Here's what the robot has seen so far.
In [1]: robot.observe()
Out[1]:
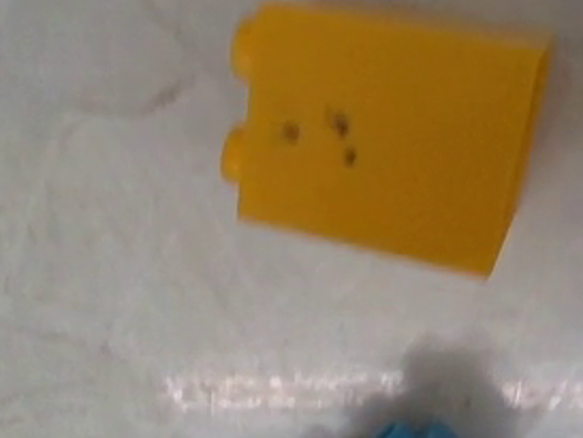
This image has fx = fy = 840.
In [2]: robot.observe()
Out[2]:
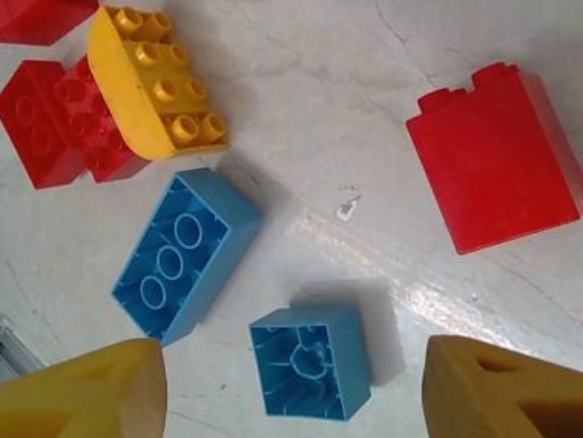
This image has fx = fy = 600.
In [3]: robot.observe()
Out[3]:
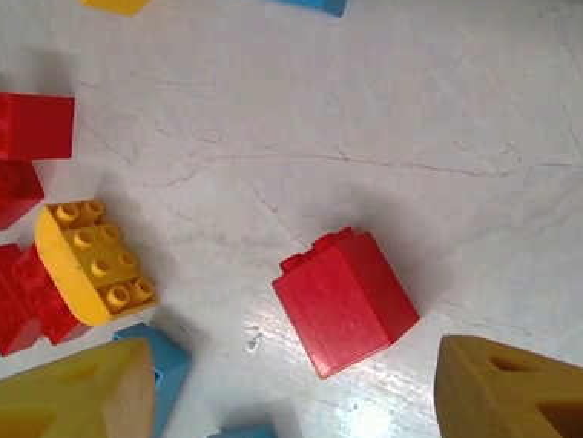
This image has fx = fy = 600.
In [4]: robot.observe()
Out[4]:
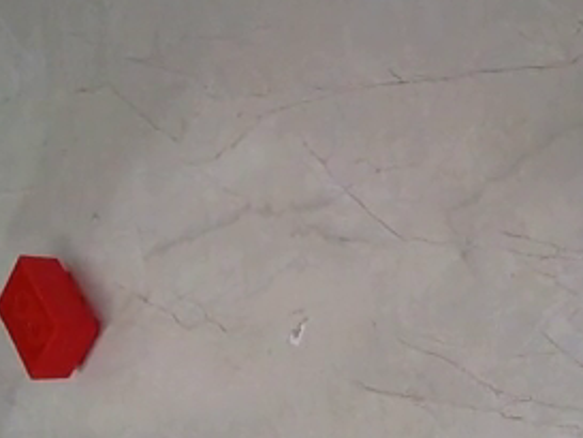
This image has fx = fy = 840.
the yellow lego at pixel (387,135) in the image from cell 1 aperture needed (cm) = 3.9
